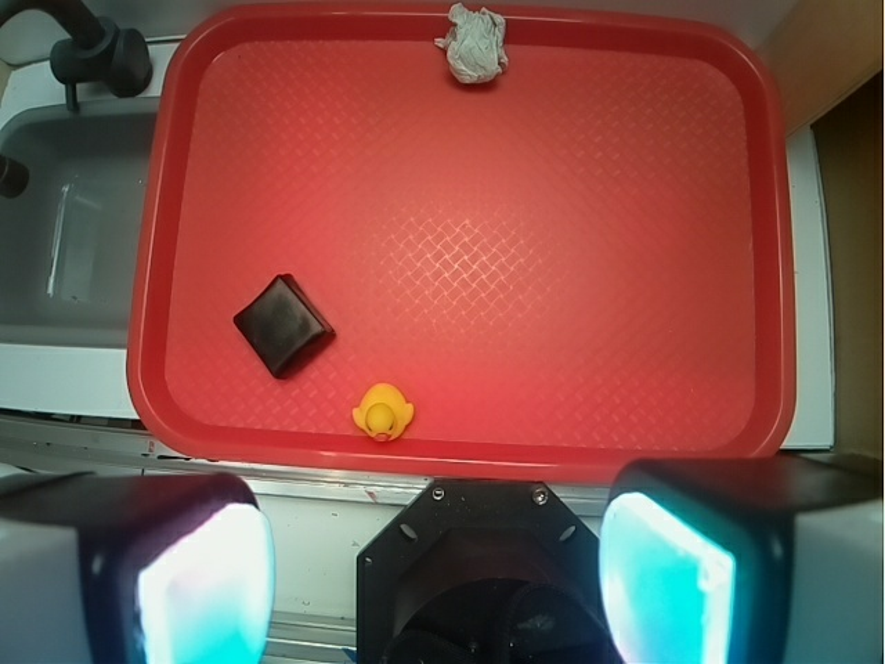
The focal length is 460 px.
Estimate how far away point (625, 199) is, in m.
0.273
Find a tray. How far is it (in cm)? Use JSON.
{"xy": [545, 249], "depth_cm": 27.1}
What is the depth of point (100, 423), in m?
0.281
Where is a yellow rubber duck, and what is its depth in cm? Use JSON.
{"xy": [385, 414], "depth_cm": 24.8}
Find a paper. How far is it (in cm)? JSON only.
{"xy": [472, 44], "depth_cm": 27.1}
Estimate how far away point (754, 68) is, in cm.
26.4
